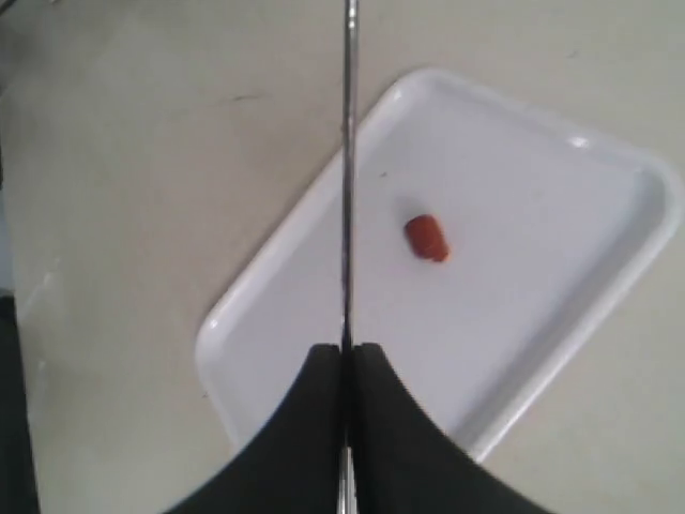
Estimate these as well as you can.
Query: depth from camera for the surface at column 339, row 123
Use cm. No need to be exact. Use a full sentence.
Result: The depth of the surface at column 339, row 123 is 37 centimetres.
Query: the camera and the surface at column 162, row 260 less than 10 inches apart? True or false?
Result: false
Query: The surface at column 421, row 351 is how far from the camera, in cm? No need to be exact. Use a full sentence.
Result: The camera is separated from the surface at column 421, row 351 by 26 centimetres.
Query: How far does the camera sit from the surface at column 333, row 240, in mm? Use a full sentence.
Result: From the lens, the surface at column 333, row 240 is about 328 millimetres away.
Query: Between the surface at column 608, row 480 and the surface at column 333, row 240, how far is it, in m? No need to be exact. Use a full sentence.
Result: The distance from the surface at column 333, row 240 to the surface at column 608, row 480 is 0.19 metres.
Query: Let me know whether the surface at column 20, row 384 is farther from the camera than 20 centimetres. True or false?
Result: true
